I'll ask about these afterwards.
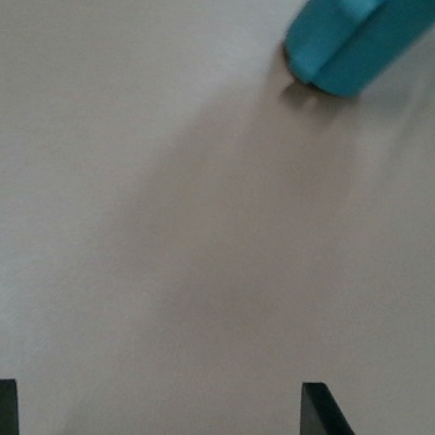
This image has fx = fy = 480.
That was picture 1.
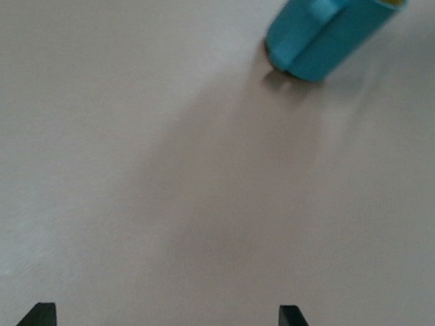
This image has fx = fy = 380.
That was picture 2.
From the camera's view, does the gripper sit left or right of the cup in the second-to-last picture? left
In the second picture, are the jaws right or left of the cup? left
